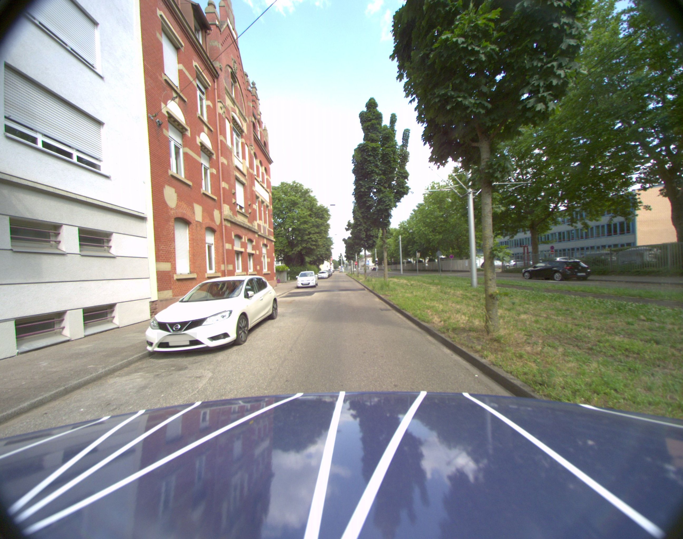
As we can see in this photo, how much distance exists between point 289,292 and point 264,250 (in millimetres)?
5456

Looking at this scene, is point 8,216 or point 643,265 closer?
point 8,216

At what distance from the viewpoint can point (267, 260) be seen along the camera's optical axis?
2235cm

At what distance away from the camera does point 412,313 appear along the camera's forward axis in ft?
25.4

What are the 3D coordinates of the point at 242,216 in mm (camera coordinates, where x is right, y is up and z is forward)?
(-6802, 3749, 16225)

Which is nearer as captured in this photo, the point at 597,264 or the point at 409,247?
the point at 597,264

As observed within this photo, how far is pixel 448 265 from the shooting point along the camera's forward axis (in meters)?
43.2

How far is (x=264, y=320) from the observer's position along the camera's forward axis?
6977 millimetres

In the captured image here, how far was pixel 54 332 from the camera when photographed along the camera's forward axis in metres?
5.62

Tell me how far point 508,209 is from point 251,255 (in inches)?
1021

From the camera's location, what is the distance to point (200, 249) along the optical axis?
11282 millimetres

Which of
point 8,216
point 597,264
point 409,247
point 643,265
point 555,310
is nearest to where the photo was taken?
point 8,216

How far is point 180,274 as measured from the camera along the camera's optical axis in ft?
33.3

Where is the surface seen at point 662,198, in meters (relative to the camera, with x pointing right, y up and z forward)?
(22.81, 5.29, 17.13)

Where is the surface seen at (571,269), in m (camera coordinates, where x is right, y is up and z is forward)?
(15.07, 0.20, 15.81)

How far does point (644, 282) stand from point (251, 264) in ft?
79.1

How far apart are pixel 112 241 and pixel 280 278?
24.4 meters

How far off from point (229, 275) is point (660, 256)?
26897mm

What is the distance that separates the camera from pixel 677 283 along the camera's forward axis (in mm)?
12296

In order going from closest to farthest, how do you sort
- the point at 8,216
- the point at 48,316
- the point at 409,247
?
1. the point at 8,216
2. the point at 48,316
3. the point at 409,247

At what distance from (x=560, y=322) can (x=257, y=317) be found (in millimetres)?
7613

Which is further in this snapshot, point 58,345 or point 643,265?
point 643,265

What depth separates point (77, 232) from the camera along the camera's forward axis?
605 centimetres
